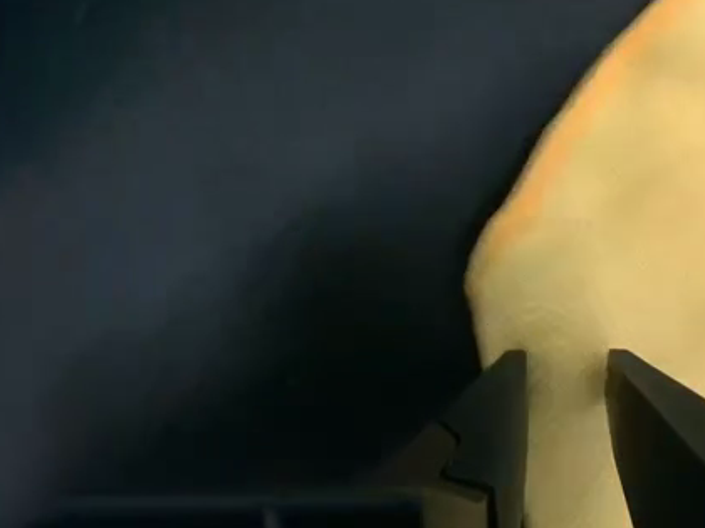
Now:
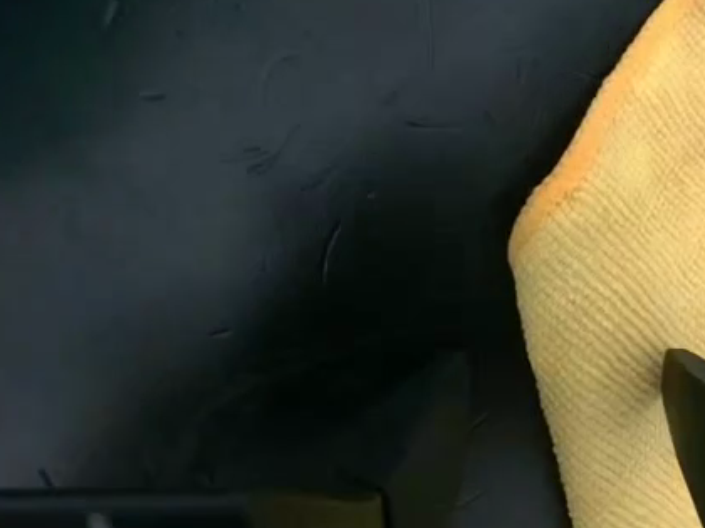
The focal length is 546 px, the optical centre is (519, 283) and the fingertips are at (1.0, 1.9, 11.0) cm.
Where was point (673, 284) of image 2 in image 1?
[619, 296]
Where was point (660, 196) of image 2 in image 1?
[608, 223]
